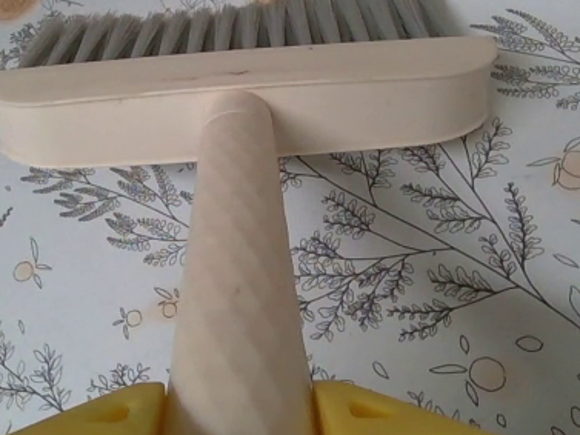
the brush at (242, 92) distance from viewpoint ... 165 mm
farther object (pixel (119, 188) | pixel (436, 295)) ... pixel (119, 188)
straight-line distance pixel (20, 345) to the brush at (242, 92) ... 119 mm
measured depth of pixel (528, 325) ... 171 mm
closer to viewer pixel (220, 283) vs pixel (20, 345) ... pixel (220, 283)
pixel (414, 202) range from camera ... 194 mm
pixel (279, 269) camera distance ... 109 mm
